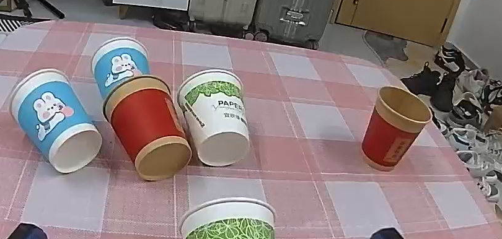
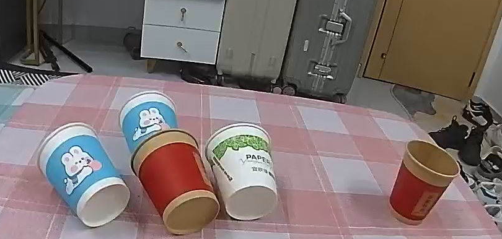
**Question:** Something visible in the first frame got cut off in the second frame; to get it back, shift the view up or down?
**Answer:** down

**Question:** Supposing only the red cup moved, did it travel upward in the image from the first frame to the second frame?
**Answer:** no

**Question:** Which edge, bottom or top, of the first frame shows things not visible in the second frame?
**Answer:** bottom

